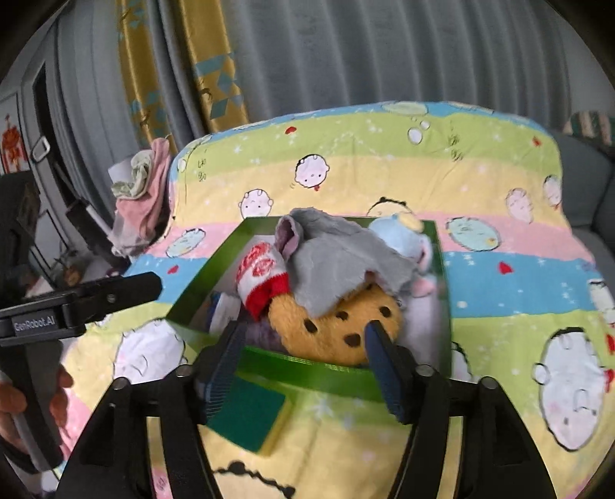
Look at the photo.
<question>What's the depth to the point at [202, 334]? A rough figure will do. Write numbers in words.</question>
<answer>twenty centimetres</answer>
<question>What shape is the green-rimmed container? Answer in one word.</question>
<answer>Rectangular</answer>
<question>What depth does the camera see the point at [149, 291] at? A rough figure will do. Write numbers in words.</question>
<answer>twelve centimetres</answer>
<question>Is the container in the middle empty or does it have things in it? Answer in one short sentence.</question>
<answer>It is filled with soft items.</answer>
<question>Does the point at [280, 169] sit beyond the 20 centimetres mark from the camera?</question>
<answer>yep</answer>
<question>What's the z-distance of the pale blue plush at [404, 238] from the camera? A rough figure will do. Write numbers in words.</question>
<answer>twenty-two centimetres</answer>
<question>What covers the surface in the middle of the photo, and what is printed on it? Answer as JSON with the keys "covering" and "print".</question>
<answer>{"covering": "colourful striped fabric", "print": "cartoon faces and red hearts"}</answer>
